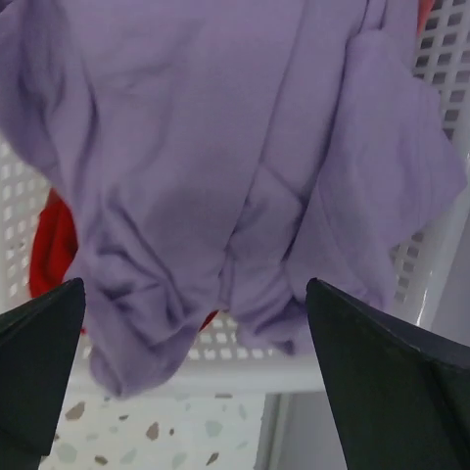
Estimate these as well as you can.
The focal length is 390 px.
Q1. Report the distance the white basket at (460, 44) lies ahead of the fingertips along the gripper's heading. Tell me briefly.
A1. It's 140 mm.

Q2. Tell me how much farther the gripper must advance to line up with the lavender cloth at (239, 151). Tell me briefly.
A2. 59 mm or so.

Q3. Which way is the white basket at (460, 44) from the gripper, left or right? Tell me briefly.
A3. Going by the photo, right.

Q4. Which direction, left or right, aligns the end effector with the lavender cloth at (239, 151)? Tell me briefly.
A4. The lavender cloth at (239, 151)? right.

